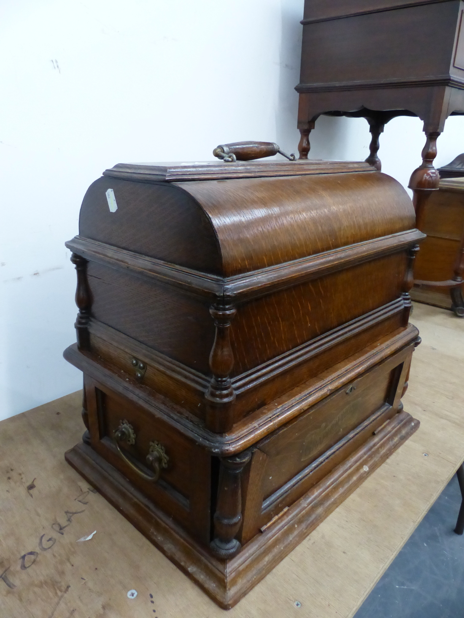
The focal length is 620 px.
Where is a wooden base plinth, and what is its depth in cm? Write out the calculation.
Pixel: (263, 545)
Endpoints: (141, 533), (416, 429)
Size in pixels = sqrt((416 - 141)**2 + (533 - 429)**2) = 294 px
Real size ~ 38.8 cm
Depth = focal length * real size / size in pixels = 620 * 38.8 / 294 = 81.8 cm
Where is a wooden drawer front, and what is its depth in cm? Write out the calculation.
Pixel: (319, 440)
Endpoints: (240, 533), (412, 348)
Size in pixels = sqrt((412 - 240)**2 + (533 - 348)**2) = 253 px
Real size ~ 34.8 cm
Depth = focal length * real size / size in pixels = 620 * 34.8 / 253 = 85.3 cm
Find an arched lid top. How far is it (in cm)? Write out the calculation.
Pixel: (245, 213)
Endpoints: (82, 218), (411, 206)
Size in pixels = sqrt((411 - 82)**2 + (218 - 206)**2) = 329 px
Real size ~ 39.4 cm
Depth = focal length * real size / size in pixels = 620 * 39.4 / 329 = 74.2 cm
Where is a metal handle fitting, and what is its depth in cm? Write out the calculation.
Pixel: (152, 456)
Endpoints: (117, 427), (160, 472)
Size in pixels = sqrt((160 - 117)**2 + (472 - 427)**2) = 62 px
Real size ~ 8.0 cm
Depth = focal length * real size / size in pixels = 620 * 8.0 / 62 = 80.0 cm
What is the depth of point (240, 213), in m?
0.688
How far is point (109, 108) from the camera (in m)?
1.010
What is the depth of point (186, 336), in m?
0.720
